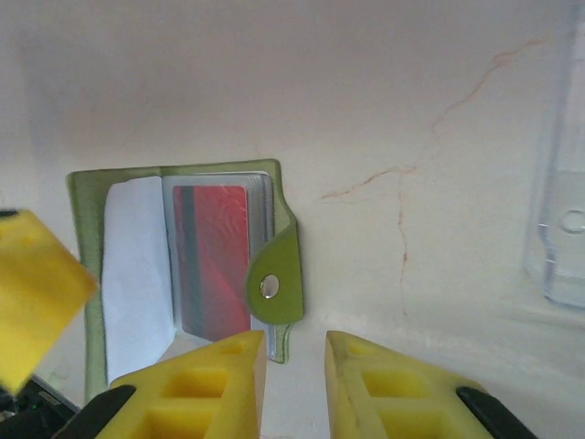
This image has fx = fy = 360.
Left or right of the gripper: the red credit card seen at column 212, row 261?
left
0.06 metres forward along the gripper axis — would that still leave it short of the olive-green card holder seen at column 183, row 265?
yes
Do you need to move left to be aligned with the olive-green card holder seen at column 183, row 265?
yes
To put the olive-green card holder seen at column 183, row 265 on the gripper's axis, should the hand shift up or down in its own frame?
down
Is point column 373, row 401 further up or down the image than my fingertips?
down
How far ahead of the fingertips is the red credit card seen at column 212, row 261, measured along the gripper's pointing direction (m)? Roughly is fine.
around 0.10 metres
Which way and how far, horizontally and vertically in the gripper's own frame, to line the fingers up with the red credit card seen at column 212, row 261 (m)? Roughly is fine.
0.05 metres to the left, 0.04 metres down
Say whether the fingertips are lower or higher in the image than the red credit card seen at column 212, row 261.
lower
